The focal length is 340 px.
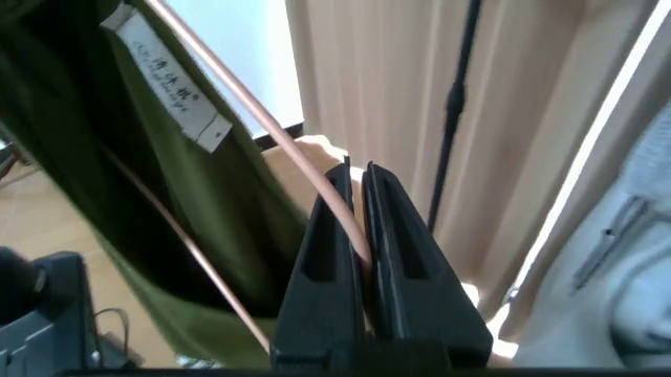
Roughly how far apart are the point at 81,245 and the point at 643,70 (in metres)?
1.93

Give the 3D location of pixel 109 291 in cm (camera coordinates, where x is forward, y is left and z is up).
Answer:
(133.5, 88.9, -39.7)

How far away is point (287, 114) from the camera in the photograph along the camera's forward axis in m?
1.85

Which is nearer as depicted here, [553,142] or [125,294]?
[553,142]

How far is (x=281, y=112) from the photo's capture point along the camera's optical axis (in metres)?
1.84

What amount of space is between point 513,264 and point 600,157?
0.39 meters

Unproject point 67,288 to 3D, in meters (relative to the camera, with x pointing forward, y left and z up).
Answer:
(0.459, 0.364, -0.132)

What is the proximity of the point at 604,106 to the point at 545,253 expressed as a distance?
0.36 m

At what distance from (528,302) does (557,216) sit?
0.33 metres

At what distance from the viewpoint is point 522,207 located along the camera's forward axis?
2.399 feet

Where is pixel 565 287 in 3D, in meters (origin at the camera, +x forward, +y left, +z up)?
(0.475, -0.323, -0.135)

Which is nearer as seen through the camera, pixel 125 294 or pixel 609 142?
pixel 609 142

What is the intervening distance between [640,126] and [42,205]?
2334 millimetres

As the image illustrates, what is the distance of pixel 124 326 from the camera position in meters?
1.22

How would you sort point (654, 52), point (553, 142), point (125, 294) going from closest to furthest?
point (654, 52), point (553, 142), point (125, 294)

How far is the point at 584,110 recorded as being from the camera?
0.53 m

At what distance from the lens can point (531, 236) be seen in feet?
2.47

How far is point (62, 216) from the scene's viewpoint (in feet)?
5.48

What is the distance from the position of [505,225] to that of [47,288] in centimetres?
86.3

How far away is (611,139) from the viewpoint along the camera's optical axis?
0.52m

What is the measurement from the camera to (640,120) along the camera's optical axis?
47.6cm

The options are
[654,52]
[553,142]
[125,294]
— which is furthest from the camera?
[125,294]
